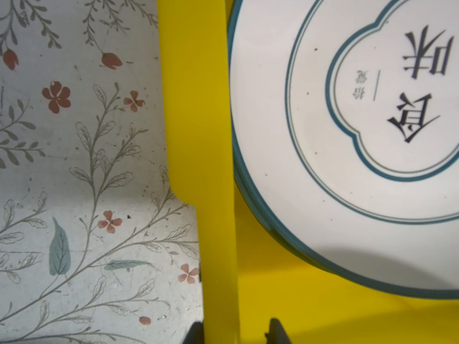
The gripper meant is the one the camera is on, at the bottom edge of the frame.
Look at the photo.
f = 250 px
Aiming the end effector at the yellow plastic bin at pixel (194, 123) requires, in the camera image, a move up.
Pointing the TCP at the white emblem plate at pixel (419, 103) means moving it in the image up.
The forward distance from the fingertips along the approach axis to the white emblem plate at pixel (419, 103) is 7.3 cm.
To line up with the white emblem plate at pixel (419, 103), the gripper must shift right.
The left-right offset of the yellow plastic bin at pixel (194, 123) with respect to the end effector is 1.1 cm left.
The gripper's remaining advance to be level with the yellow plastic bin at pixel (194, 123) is 1.5 cm.
